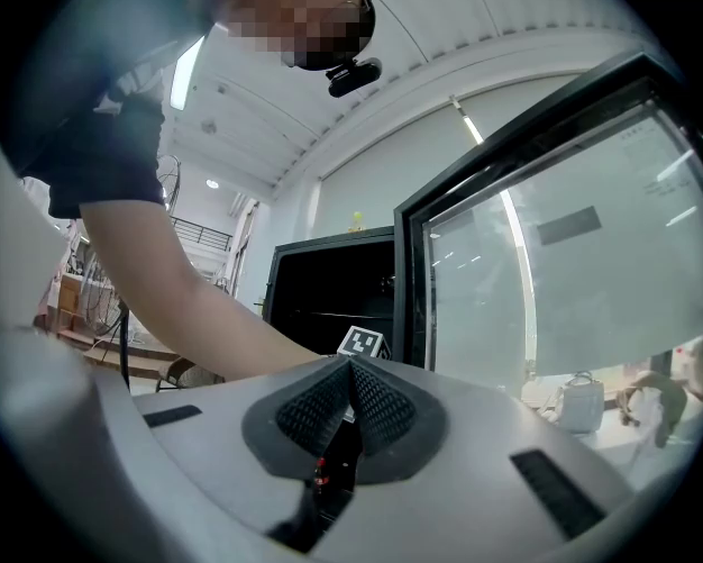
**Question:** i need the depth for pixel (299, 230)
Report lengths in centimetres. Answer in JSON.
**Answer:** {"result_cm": 195}

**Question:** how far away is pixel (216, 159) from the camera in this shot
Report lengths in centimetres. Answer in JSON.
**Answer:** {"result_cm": 202}

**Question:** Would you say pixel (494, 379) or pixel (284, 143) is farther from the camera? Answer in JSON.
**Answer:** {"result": "pixel (284, 143)"}

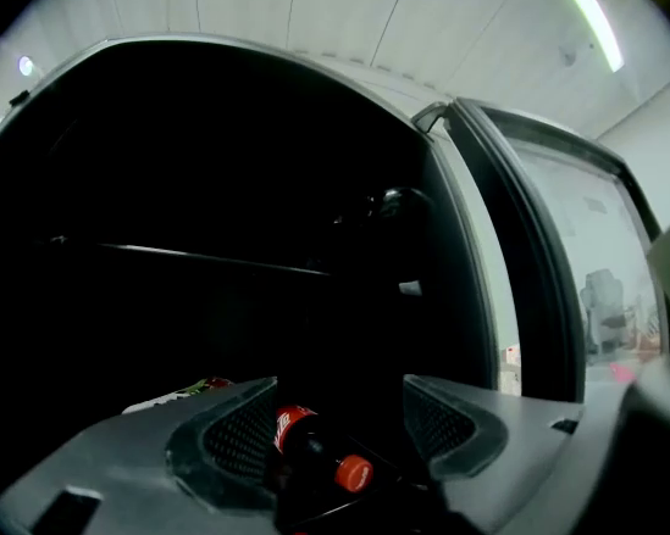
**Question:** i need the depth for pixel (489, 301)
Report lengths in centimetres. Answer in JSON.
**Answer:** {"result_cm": 11}

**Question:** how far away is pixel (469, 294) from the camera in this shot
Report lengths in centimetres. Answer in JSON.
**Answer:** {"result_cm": 12}

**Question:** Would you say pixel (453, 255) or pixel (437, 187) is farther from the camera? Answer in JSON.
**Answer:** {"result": "pixel (437, 187)"}

